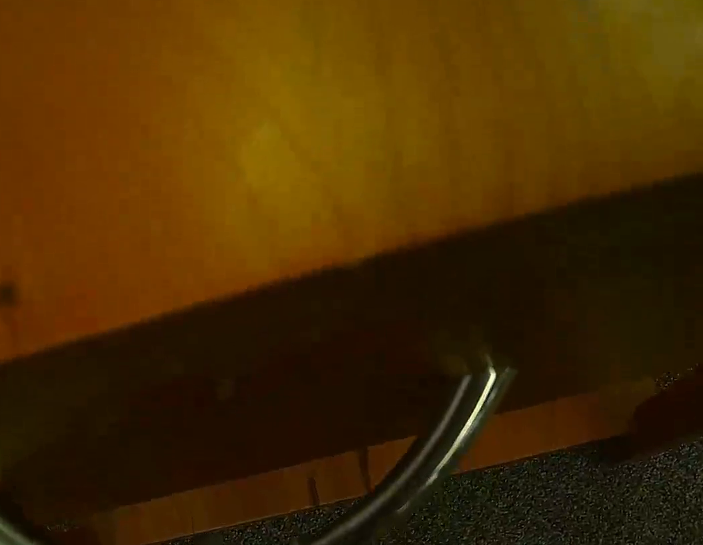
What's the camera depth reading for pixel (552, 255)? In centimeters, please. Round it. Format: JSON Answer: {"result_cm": 7}
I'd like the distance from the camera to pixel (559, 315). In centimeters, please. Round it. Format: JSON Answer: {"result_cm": 9}
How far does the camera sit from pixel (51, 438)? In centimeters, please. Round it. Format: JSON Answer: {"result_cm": 8}
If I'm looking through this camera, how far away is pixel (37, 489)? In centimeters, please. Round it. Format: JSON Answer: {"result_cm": 12}
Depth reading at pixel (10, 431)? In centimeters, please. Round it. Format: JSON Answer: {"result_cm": 8}
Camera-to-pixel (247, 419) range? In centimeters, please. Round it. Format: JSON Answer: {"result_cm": 11}
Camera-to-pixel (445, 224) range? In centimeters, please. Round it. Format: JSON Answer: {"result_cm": 5}
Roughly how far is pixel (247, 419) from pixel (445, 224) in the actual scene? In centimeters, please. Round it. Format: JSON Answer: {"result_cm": 6}
